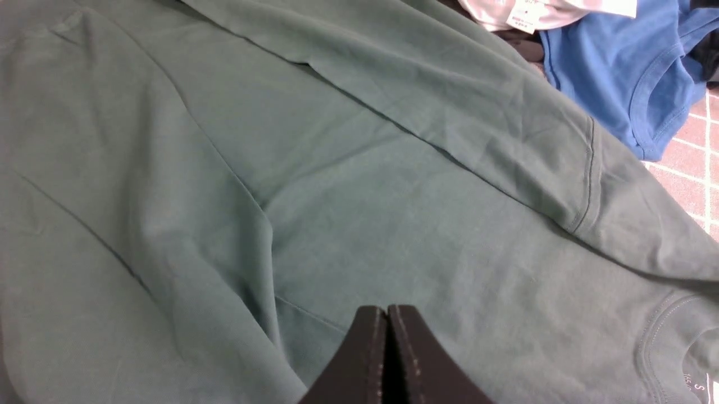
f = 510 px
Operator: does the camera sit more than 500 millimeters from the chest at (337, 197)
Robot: no
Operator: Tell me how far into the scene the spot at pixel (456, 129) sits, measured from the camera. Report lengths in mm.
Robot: It's about 410 millimeters away.
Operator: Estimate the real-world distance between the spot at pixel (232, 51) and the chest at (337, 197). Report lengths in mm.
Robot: Best guess: 175 millimeters.
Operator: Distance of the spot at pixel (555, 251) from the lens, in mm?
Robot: Roughly 351 millimeters from the viewpoint.
